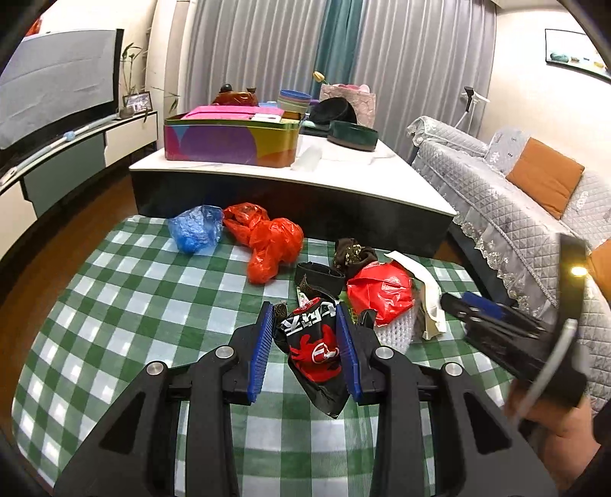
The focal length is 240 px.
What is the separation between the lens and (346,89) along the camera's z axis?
0.699 meters

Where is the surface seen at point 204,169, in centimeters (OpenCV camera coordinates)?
(-15.9, -12.6, 32.9)

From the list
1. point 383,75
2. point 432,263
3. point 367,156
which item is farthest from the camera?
point 383,75

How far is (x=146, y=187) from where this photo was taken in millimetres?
342

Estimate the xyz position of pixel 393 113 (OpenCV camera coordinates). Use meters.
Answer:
(0.804, -1.250, 1.802)

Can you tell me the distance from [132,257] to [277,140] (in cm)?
29.0

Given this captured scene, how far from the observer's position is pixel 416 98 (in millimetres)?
1681

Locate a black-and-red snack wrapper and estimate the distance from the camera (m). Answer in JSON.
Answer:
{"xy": [313, 354], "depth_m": 0.109}

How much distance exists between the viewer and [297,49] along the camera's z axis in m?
1.476

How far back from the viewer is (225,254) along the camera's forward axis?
336 millimetres

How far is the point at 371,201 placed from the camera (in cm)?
34.6

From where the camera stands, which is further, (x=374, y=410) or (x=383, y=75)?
(x=383, y=75)

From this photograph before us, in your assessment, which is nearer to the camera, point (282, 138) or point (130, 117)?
point (282, 138)

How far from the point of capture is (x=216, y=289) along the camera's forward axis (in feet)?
0.920

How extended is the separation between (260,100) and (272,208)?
1.927m

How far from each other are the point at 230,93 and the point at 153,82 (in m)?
1.572

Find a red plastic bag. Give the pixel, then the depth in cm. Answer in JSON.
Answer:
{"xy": [267, 244], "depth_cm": 28.7}

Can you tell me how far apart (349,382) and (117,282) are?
0.332m

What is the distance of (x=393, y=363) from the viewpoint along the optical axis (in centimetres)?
7.1
